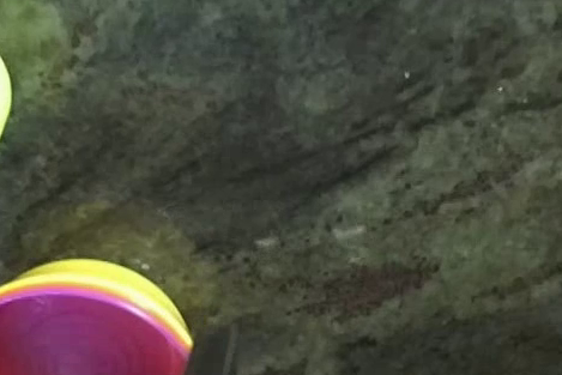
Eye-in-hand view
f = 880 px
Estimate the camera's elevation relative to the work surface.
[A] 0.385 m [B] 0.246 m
A

